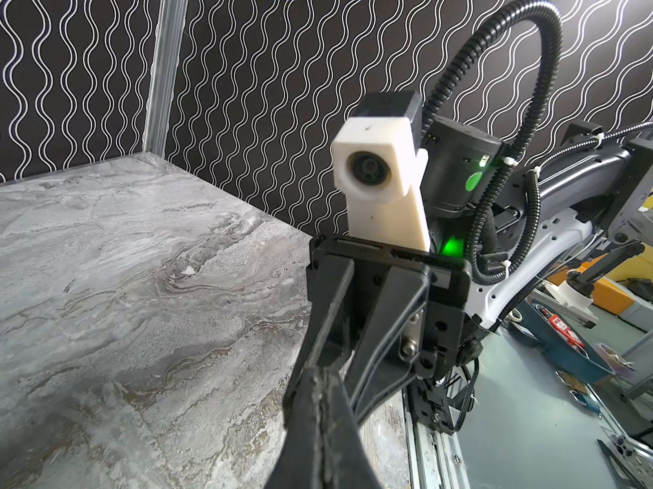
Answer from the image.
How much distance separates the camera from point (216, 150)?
Maybe 73.1 cm.

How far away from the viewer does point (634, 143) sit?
30.4 cm or so.

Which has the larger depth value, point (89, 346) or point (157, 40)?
Point (157, 40) is further away.

